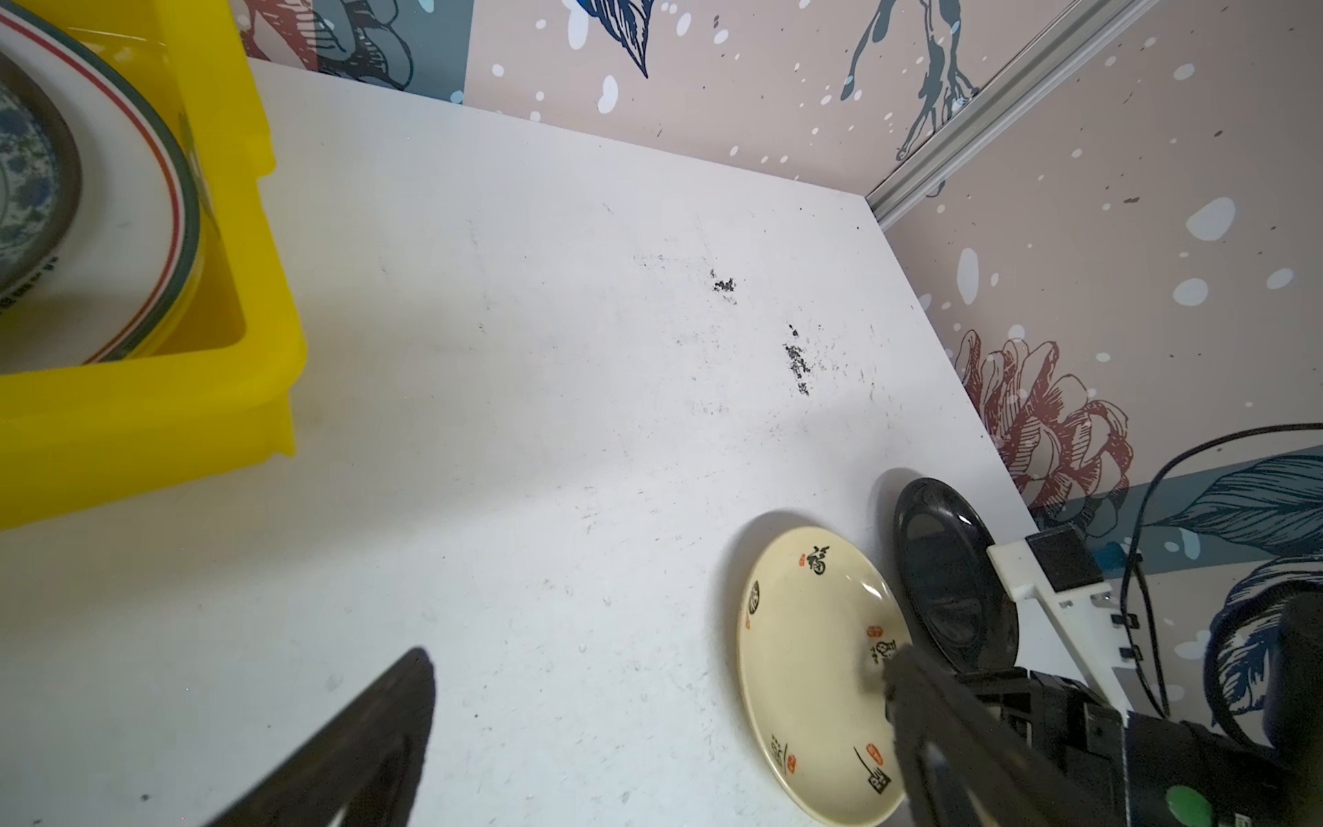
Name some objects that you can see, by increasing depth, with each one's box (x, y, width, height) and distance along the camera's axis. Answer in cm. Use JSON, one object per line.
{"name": "cream oval plate", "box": [736, 527, 174, 300], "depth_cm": 31.0}
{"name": "black oval plate", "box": [894, 478, 124, 195], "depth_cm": 39.2}

